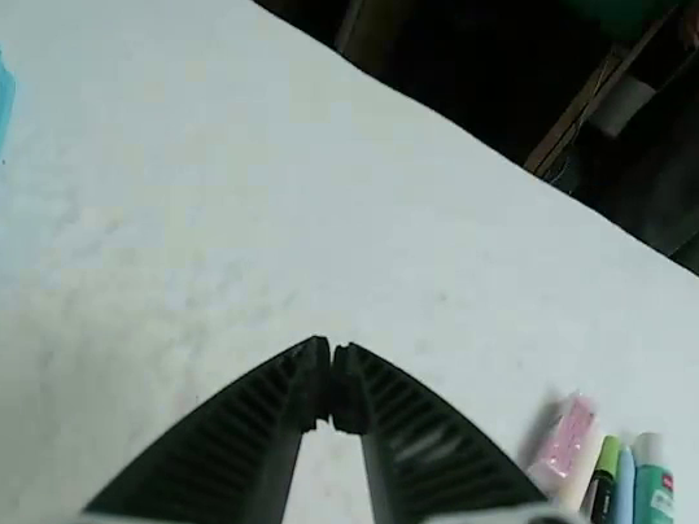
### Between the stationery near [603, 477] and the spot at pixel [457, 154], which is further from where the shot was taken?
the spot at pixel [457, 154]

### What's the distance to the spot at pixel [40, 503] from the camera position? Use centimeters.
21.7 cm

### Does the spot at pixel [359, 503] sit beyond the 30 cm mark from the camera?
no

